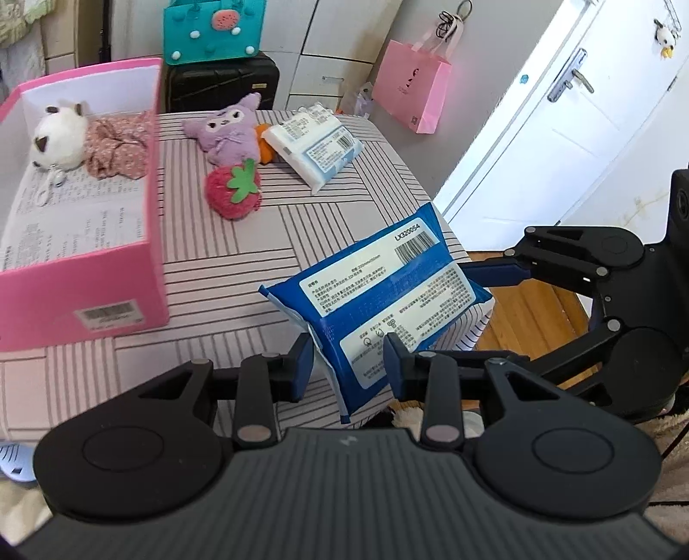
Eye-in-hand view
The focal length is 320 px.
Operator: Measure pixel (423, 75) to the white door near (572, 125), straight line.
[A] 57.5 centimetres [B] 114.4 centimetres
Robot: [A]
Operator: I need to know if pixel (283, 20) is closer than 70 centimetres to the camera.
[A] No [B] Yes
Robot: [A]
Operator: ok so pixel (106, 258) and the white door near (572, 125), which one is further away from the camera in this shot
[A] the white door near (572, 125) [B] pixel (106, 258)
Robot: [A]
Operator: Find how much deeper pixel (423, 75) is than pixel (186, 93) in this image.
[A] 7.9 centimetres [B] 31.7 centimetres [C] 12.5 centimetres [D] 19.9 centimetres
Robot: [C]
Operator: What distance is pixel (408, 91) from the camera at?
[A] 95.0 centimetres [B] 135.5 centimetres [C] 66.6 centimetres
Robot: [A]
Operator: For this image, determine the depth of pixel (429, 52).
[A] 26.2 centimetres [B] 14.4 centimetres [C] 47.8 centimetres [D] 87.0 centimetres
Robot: [D]
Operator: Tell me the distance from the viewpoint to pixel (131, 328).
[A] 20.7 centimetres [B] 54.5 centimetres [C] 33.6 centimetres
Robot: [A]
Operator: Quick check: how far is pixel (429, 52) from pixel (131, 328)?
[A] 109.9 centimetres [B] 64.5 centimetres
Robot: [A]
